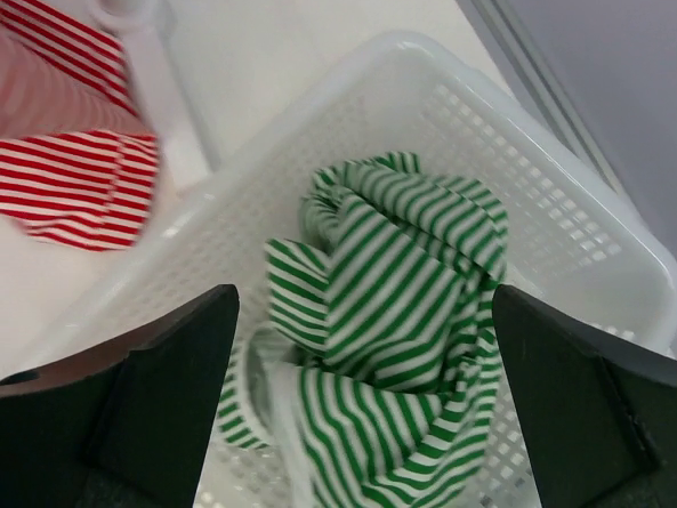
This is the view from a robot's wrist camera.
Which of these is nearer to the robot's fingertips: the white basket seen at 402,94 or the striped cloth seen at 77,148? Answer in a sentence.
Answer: It would be the white basket.
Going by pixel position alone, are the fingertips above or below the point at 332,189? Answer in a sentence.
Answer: The fingertips appear below the point at 332,189 in the photo.
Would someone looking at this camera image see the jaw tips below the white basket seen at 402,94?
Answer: Yes.
